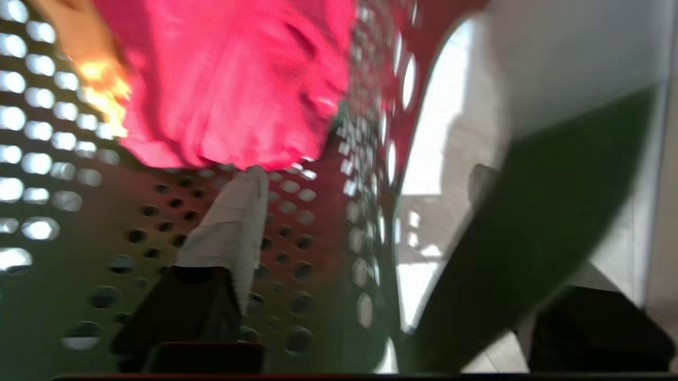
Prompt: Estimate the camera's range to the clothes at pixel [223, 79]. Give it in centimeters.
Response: Estimated at 28 cm.

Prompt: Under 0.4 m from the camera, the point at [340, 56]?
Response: yes

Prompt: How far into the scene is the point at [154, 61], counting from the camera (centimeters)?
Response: That's 27 cm.

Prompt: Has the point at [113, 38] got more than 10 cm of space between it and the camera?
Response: yes

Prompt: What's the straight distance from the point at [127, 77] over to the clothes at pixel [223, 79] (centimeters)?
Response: The distance is about 8 cm.

